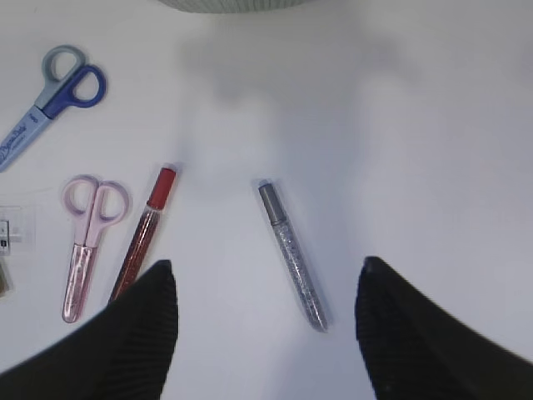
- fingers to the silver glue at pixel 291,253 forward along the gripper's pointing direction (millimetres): 175
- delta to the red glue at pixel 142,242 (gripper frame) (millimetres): left 95, down 106, forward 185
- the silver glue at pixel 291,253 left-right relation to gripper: right
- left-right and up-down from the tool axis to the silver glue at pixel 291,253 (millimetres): right 25, down 114
